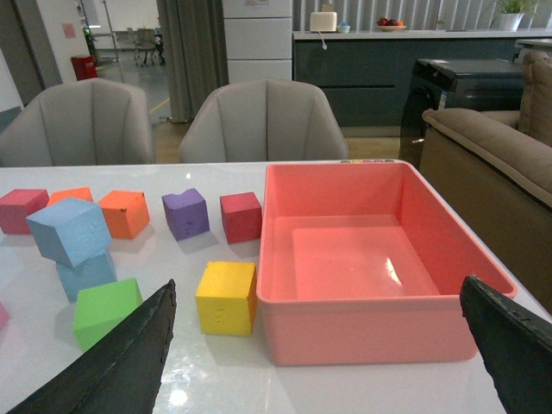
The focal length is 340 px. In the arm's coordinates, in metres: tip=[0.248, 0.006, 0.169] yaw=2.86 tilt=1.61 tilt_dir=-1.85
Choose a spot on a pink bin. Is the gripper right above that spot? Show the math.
Pink bin: at (362, 323)
Going straight down, the gripper lands: below the picture
Error right in the picture ≈ 0.070 m
Error up in the picture ≈ 0.166 m
Picture right, in the arm's axes = (cos(yaw), sin(yaw)) = (cos(2.86), sin(2.86)) = (-0.961, 0.278)
Picture up, in the arm's axes = (-sin(yaw), cos(yaw)) = (-0.278, -0.961)
Move = error right × picture right + error up × picture up = 0.070 × (-0.961, 0.278) + 0.166 × (-0.278, -0.961) = (-0.113, -0.140) m
Target = tip + move = (0.248, 0.006) + (-0.113, -0.140) = (0.135, -0.134) m
Length of the move = √((-0.113)² + (-0.140)²) = 0.180 m
Lined up (within 0.02 m)? 0.180 ≥ 0.02, so no
